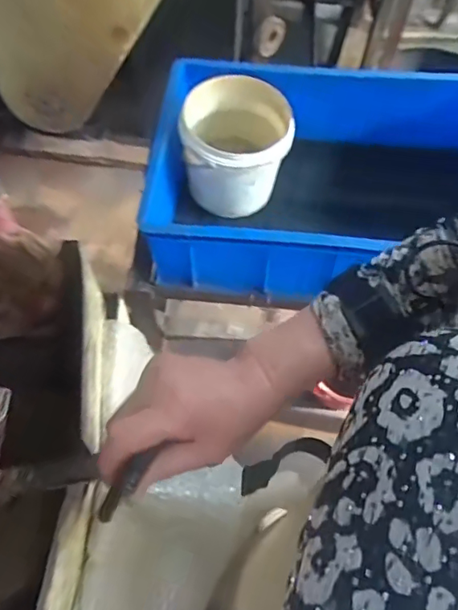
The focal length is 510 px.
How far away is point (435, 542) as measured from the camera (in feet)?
0.617

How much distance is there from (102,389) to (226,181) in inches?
14.10

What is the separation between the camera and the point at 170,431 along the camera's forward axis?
1.017ft

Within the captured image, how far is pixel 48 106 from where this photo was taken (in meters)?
1.475

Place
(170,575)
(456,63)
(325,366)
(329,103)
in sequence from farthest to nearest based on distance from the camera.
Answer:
1. (456,63)
2. (329,103)
3. (170,575)
4. (325,366)

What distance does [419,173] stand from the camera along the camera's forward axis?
95.4cm

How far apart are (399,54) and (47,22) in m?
1.263

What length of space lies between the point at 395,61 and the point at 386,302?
5.919 feet

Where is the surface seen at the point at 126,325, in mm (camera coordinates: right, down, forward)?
(-124, 25, 613)

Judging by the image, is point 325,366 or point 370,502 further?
point 325,366

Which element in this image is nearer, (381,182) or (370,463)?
(370,463)

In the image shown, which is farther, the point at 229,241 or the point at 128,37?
the point at 128,37

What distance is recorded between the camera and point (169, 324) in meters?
1.230

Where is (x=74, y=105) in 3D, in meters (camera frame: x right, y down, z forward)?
(-0.453, -0.585, 1.463)

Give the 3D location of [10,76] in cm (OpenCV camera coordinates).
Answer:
(-60.9, -63.6, 138.2)

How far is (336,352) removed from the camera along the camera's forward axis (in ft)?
1.175

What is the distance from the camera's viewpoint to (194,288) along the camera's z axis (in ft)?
2.476

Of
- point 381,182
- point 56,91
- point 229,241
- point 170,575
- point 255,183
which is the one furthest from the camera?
point 56,91

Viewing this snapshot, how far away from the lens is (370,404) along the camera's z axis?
250 mm

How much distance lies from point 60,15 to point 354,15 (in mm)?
1487

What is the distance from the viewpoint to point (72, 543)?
1.543ft

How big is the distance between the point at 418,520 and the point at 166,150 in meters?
0.624

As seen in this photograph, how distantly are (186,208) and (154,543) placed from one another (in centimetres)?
49.5
